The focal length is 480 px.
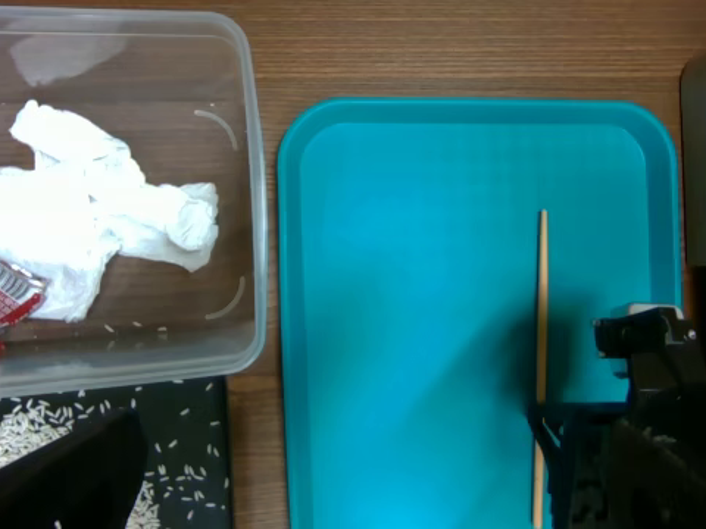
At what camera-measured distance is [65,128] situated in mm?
314

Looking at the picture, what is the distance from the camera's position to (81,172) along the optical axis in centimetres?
31.0

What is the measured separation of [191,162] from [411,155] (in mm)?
156

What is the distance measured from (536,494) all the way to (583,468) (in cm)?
13.2

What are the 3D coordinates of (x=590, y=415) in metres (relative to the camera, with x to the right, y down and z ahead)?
(0.135, 0.086, 0.264)

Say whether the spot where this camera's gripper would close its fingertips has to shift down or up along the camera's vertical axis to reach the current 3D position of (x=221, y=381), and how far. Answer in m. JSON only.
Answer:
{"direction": "down", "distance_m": 0.048}

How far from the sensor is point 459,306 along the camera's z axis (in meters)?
0.354

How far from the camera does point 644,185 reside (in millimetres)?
368

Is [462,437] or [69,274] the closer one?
[69,274]

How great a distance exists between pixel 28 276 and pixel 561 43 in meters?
0.416

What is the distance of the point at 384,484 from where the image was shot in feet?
1.138

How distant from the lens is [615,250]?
366mm

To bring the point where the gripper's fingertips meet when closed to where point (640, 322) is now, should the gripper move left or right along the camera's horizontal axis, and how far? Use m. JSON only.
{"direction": "right", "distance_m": 0.156}

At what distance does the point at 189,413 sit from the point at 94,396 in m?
0.063

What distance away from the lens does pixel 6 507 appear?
0.206ft

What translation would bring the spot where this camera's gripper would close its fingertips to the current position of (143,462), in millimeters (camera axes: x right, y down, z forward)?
(-46, 6, 4)

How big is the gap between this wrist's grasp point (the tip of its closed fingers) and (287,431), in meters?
0.259

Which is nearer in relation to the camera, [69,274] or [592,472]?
[592,472]

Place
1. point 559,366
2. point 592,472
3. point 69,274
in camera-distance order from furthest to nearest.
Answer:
point 559,366 → point 69,274 → point 592,472

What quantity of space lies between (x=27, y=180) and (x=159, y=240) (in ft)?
0.282

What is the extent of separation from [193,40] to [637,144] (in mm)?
329

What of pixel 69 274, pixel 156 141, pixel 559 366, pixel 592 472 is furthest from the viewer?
pixel 559 366

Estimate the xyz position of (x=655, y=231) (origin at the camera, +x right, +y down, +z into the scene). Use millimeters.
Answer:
(240, -26, 365)

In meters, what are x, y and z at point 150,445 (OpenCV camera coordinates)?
(-0.138, 0.124, 0.331)

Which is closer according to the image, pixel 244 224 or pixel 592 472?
pixel 592 472

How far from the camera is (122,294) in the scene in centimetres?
33.3

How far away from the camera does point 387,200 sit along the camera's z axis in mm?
350
